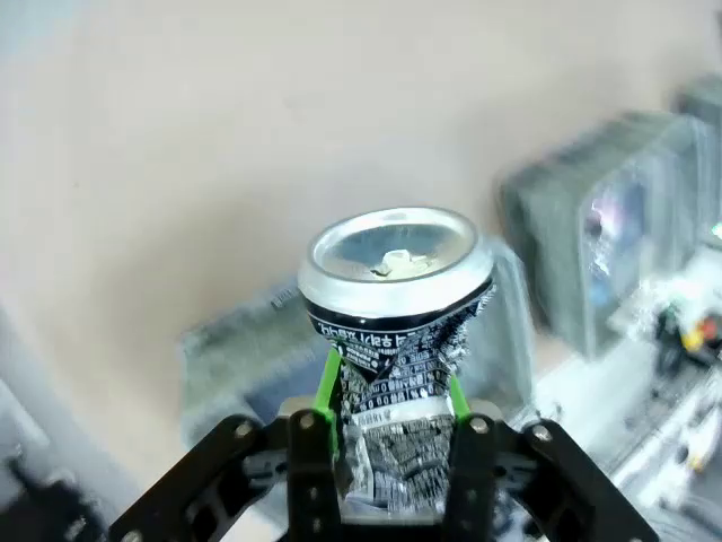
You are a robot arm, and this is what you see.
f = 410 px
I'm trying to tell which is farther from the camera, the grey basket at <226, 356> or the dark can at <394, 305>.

the grey basket

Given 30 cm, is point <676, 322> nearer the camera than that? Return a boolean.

false

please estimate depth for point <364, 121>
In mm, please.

336 mm

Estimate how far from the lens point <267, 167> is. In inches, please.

12.7 in

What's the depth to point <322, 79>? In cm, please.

31.3 cm

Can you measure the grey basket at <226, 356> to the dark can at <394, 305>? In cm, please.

22.8 cm

